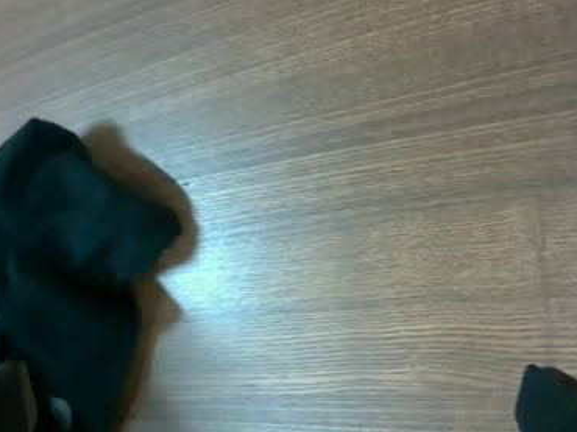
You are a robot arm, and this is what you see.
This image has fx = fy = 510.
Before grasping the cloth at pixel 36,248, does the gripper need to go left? yes
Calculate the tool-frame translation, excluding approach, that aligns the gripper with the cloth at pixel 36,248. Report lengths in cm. 17.8 cm to the left and 10.6 cm down
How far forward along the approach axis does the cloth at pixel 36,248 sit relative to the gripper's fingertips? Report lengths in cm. 23.7 cm
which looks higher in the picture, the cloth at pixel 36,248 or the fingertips the cloth at pixel 36,248
